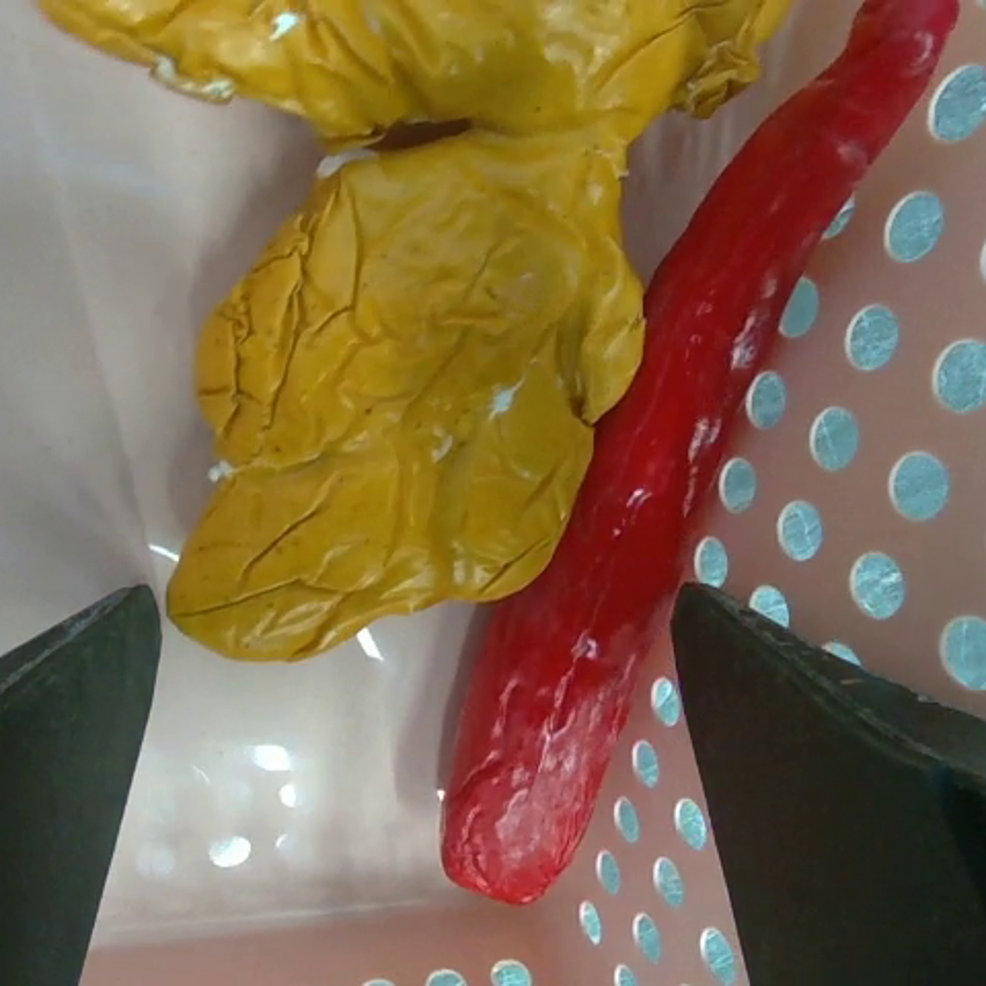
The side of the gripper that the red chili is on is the right.
